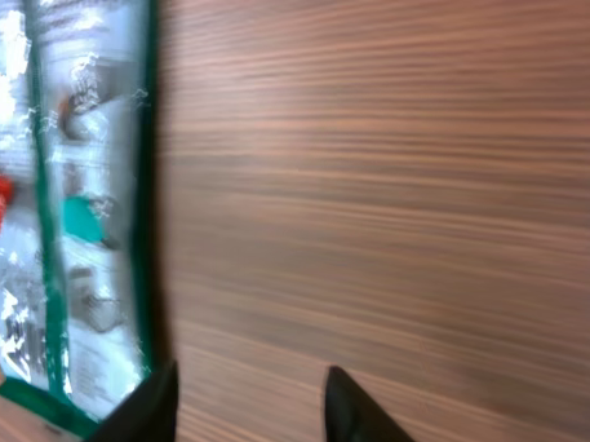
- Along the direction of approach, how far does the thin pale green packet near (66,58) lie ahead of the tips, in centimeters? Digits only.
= 13.7
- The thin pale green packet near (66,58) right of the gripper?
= Nope.
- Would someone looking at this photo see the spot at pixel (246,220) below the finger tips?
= Nope.
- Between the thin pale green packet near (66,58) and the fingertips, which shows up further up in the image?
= The thin pale green packet near (66,58).
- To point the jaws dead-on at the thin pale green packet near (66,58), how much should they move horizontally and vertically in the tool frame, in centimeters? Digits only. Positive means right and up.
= [-8.6, 6.4]
